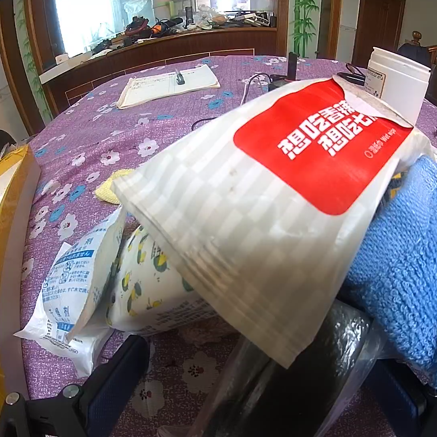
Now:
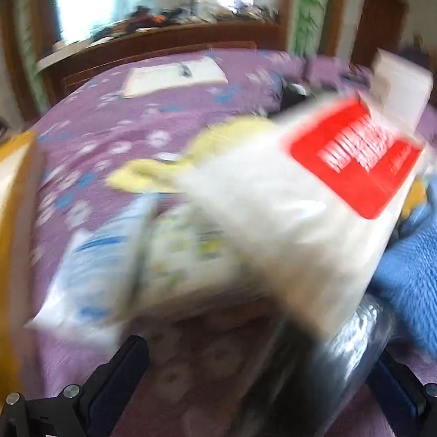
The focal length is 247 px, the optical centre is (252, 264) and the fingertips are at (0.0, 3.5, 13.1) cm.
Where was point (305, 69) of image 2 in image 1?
[289, 67]
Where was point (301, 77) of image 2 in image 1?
[287, 75]
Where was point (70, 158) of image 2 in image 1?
[63, 171]
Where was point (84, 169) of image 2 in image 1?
[76, 181]
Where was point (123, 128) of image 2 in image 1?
[112, 139]
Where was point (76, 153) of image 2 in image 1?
[69, 166]
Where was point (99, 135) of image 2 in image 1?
[91, 147]
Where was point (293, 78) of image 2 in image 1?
[278, 78]
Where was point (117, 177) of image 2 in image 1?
[104, 188]
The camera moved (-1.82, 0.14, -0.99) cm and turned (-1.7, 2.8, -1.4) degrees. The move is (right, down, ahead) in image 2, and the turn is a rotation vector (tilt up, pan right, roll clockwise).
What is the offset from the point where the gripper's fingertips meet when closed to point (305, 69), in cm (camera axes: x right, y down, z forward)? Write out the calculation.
In image 1: (289, 67)
Lens distortion: too large to triangulate
Estimated depth ≈ 17.0 cm
Right of the camera ≈ 4.9 cm
Down from the camera ≈ -18.0 cm
Offset = (right, down, depth) − fingertips = (4.9, -18.0, 17.0) − (0.0, 3.5, 13.1) = (4.9, -21.5, 3.9) cm
Between the fingers? no
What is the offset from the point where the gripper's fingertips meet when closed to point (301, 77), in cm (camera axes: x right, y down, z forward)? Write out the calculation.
In image 1: (287, 75)
Lens distortion: too large to triangulate
Estimated depth ≈ 17.9 cm
Right of the camera ≈ 4.6 cm
Down from the camera ≈ -17.6 cm
Offset = (right, down, depth) − fingertips = (4.6, -17.6, 17.9) − (0.0, 3.5, 13.1) = (4.6, -21.1, 4.8) cm
Between the fingers? no
